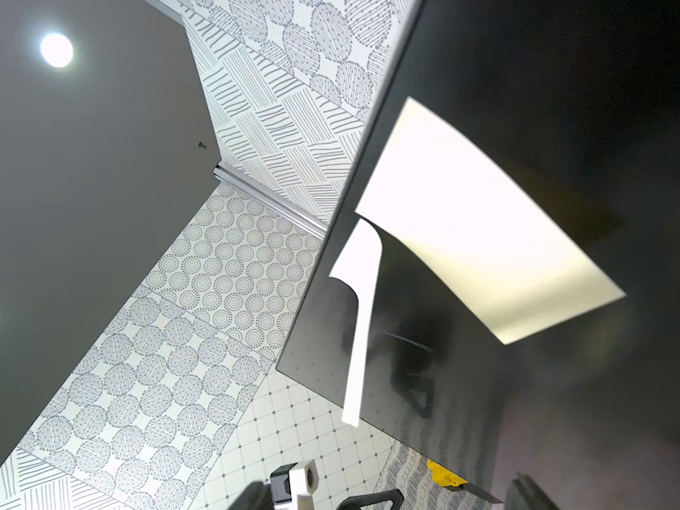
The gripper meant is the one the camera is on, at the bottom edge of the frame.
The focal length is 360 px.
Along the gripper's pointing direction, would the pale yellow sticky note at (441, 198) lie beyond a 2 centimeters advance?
yes
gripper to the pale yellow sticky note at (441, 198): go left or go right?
right
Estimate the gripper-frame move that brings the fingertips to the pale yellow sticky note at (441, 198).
1.7 centimeters to the right / 6.2 centimeters up / 5.4 centimeters forward
